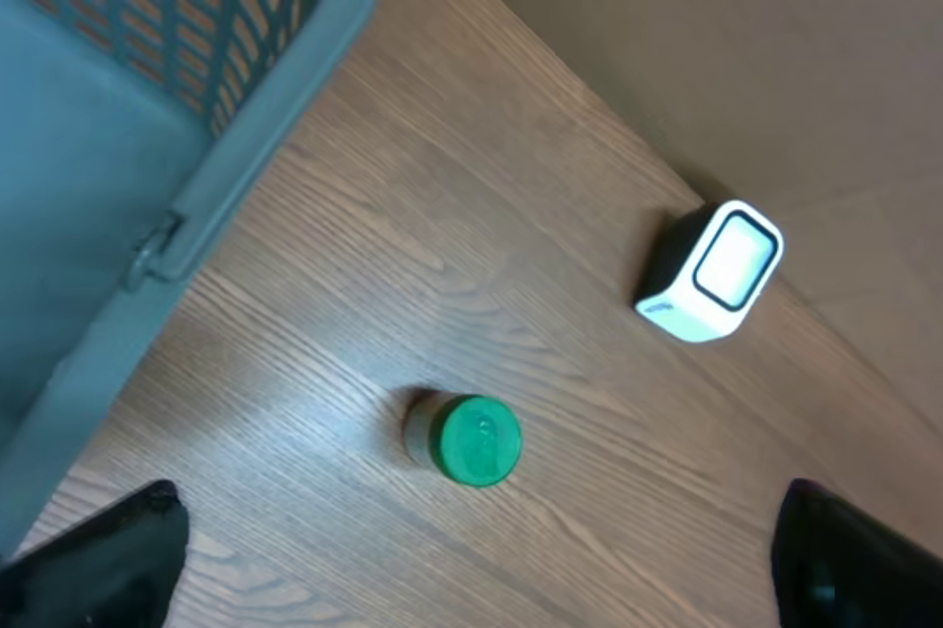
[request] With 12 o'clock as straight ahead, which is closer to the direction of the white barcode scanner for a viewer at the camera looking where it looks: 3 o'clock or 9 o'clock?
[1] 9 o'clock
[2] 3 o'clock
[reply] 2
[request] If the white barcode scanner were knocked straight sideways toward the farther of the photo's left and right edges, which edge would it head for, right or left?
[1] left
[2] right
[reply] 1
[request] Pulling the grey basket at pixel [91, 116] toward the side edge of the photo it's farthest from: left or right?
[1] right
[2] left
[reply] 1
